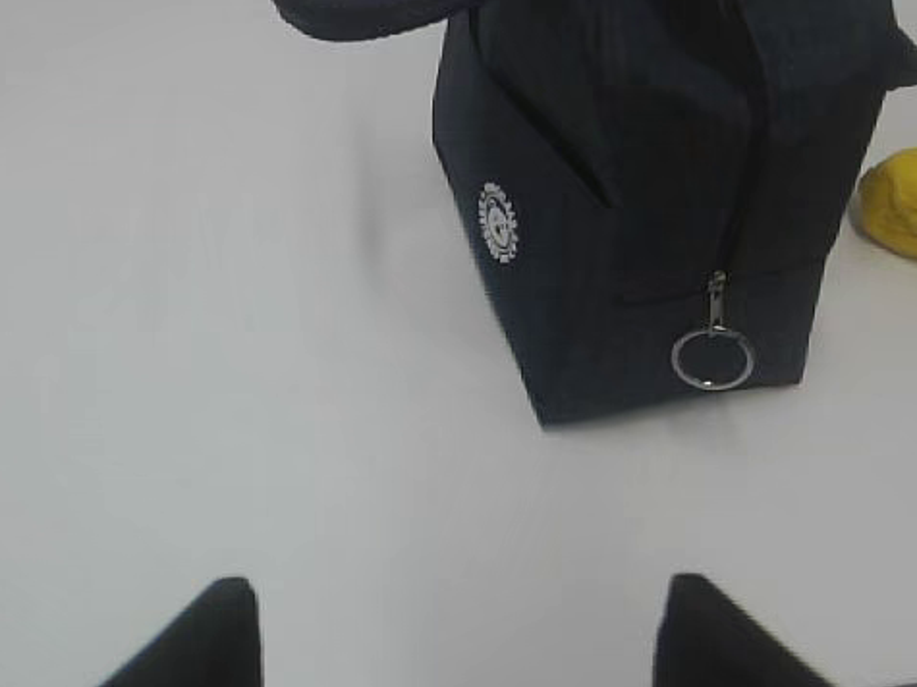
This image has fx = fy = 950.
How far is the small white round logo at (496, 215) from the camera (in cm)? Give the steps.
Physical span ≈ 3.4 cm
Opposite edges: (492, 185), (504, 263)
Span in pixels = √((504 − 492)² + (263 − 185)²) = 79 px
Depth = focal length × physical span / span in pixels = 950 × 3.4 / 79 = 40.9 cm
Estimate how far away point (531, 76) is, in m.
0.351
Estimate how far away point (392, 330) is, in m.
0.459
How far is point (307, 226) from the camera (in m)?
0.502
